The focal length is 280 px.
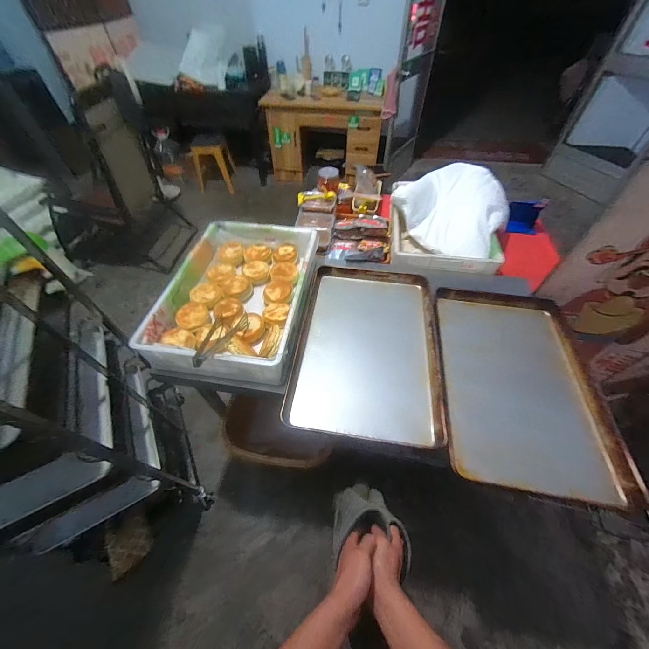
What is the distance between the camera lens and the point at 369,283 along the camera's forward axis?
1.044 meters

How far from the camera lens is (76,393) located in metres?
0.876

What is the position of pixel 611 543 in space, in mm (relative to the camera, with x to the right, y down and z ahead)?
(1225, 933, 1202)

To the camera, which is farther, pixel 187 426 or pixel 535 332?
pixel 187 426

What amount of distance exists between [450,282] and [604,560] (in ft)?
4.374

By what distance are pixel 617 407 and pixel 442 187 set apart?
1312 millimetres

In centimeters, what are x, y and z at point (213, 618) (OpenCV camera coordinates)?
(-44.7, 118.7, 113.7)

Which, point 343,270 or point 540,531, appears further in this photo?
point 540,531

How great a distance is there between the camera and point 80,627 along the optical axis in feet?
3.323

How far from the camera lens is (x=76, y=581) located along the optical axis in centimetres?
102.7

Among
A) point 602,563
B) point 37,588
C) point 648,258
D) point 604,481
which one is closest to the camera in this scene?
point 604,481

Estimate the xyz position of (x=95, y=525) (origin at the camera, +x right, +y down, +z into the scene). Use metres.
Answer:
(-0.863, 0.757, 1.064)

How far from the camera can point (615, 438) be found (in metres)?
0.693

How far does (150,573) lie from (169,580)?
0.084 metres

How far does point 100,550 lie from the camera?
107.3 cm

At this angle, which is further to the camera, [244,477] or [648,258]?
[244,477]

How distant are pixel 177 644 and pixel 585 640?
5.037 feet

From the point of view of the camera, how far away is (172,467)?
1.282 m

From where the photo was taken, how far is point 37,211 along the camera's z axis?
1.883m

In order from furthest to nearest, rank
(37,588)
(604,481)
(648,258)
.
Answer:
(37,588) > (648,258) > (604,481)

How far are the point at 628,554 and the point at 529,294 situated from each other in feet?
3.958

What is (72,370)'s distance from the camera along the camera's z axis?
0.871 metres

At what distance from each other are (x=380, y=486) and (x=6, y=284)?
1.542 metres
